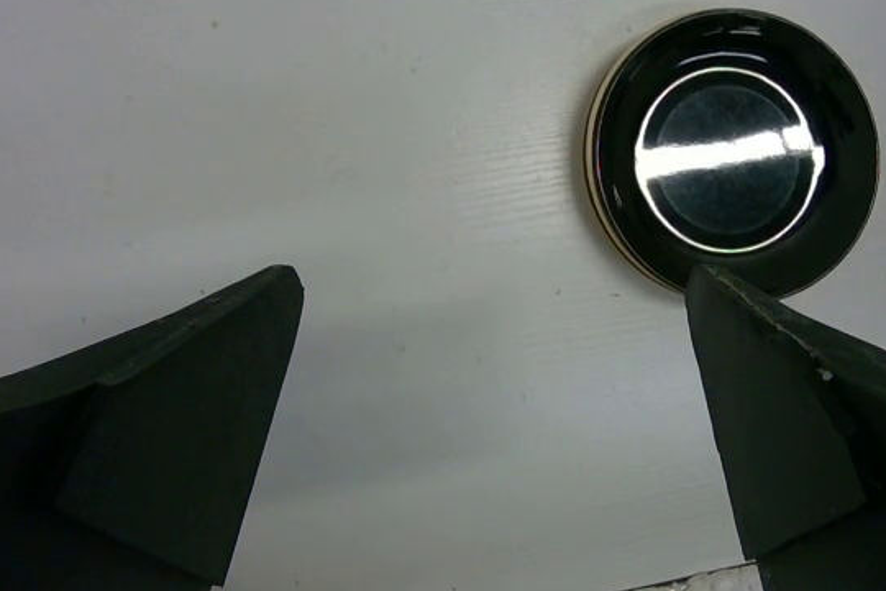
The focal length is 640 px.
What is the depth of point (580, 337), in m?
0.33
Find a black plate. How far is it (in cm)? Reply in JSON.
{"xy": [734, 142], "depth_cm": 33.0}
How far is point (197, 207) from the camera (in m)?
0.31
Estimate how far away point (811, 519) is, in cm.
8.8
